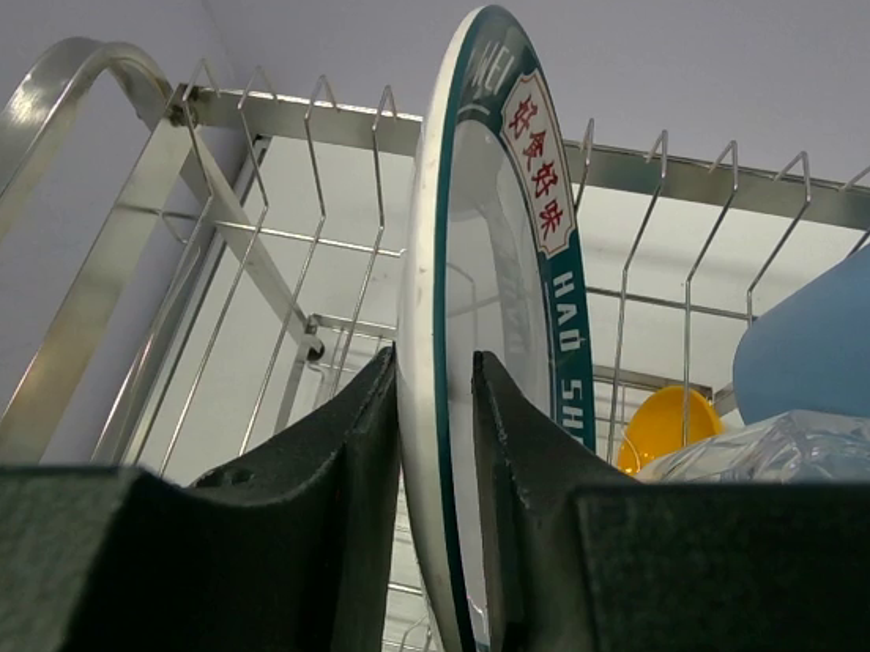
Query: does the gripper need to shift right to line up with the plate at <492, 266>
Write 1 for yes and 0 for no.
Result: 1
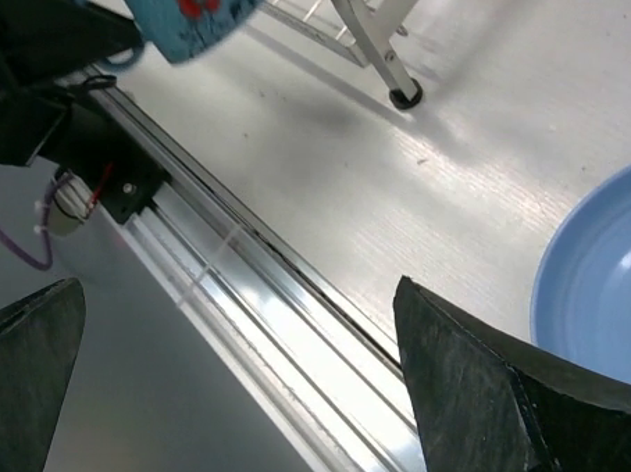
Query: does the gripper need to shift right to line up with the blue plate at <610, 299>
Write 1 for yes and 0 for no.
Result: 1
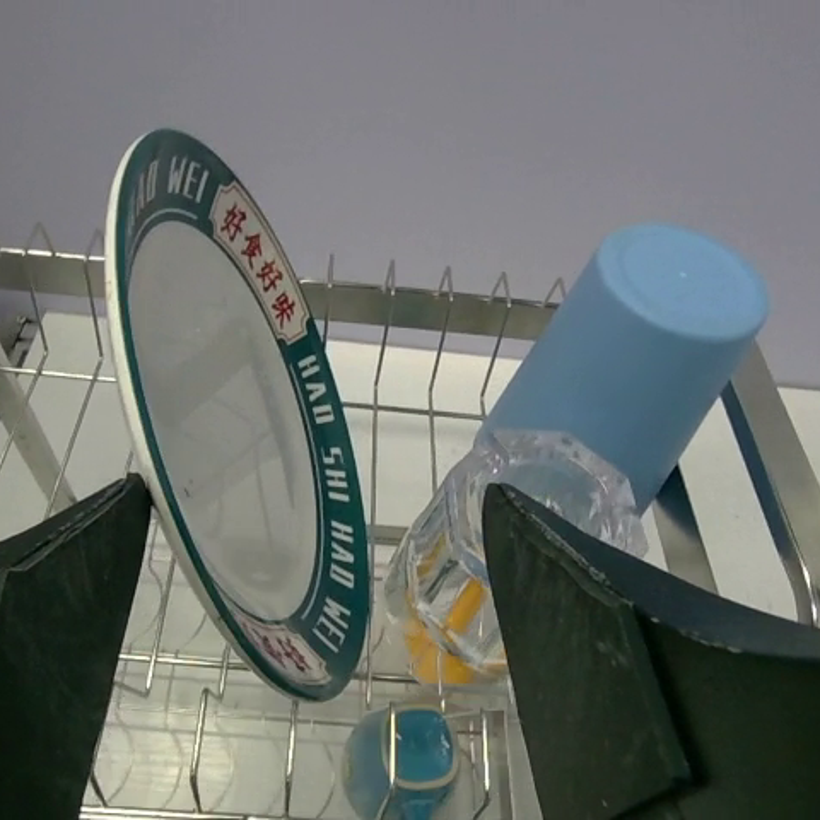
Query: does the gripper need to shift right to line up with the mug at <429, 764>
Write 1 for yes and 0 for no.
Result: 1
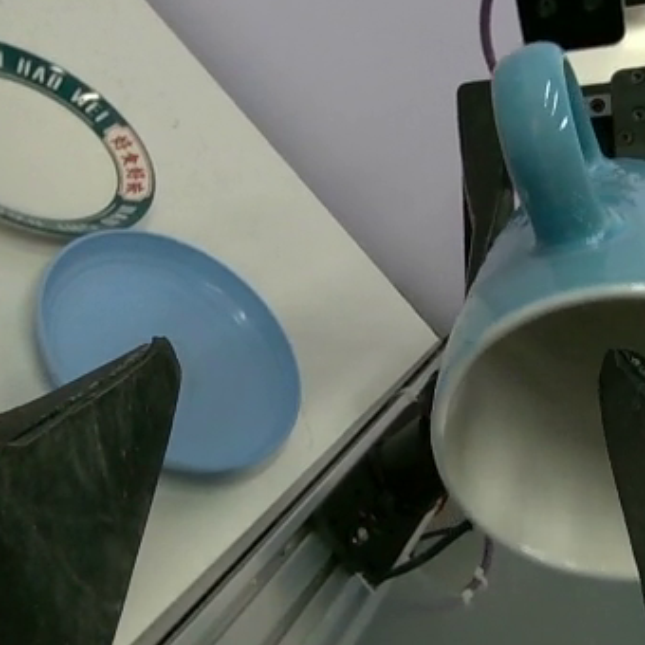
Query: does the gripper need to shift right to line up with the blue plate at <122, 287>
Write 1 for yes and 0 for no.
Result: 0
